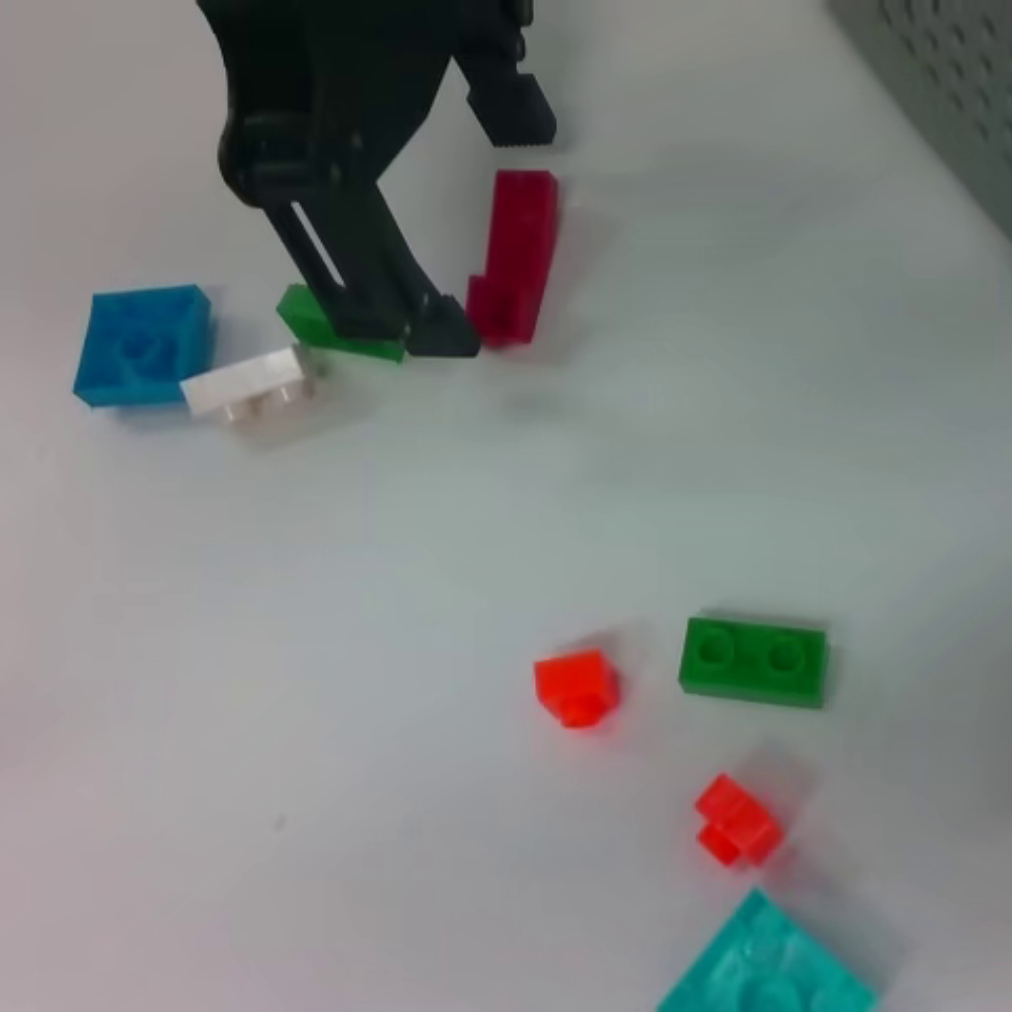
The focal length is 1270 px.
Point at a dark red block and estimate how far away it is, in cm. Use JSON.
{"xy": [502, 300], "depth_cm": 33.5}
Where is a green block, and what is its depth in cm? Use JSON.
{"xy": [751, 663], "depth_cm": 28.1}
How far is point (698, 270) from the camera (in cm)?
33.4
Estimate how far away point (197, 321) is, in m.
0.35
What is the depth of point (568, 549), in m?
0.31
